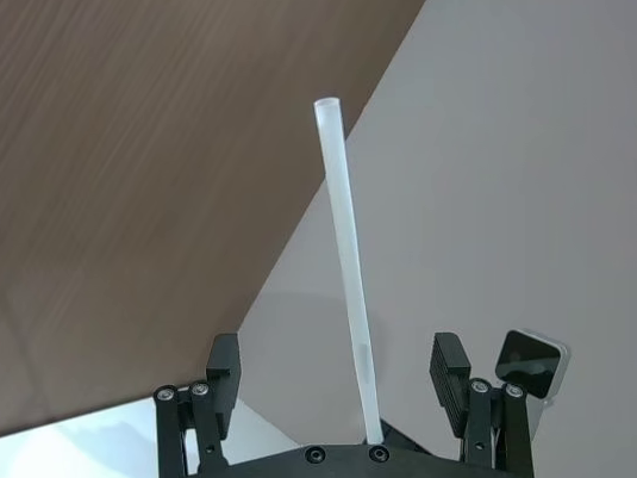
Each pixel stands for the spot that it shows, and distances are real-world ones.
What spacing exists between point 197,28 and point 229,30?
0.04 m

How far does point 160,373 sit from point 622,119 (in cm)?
77.8

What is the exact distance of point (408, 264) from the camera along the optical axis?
0.77 m

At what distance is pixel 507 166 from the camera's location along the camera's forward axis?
2.420 feet

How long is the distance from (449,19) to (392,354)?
1.868 feet

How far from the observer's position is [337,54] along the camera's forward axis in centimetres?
65.7

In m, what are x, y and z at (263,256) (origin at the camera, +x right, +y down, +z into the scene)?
(-0.091, 0.030, 0.785)

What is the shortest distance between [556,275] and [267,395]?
1.694 ft

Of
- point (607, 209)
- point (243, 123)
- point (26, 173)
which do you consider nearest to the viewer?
point (26, 173)

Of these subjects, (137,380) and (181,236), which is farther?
(137,380)

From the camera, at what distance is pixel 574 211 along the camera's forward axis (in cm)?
69.7

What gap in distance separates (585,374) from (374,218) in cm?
39.5

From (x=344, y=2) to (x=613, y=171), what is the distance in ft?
1.50

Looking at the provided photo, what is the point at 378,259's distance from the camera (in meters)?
0.79

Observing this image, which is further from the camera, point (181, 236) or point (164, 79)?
point (181, 236)

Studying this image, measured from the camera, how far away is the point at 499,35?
76.6cm

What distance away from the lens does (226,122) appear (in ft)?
1.69

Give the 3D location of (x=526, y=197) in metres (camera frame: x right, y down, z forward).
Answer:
(0.322, -0.064, 0.722)

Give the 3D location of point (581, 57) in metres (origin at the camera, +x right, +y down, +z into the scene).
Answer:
(0.404, -0.277, 0.719)

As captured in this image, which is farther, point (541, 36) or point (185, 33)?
point (541, 36)

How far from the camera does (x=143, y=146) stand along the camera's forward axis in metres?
0.43

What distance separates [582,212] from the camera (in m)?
0.69

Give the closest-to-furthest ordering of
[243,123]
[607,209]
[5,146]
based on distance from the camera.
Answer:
1. [5,146]
2. [243,123]
3. [607,209]
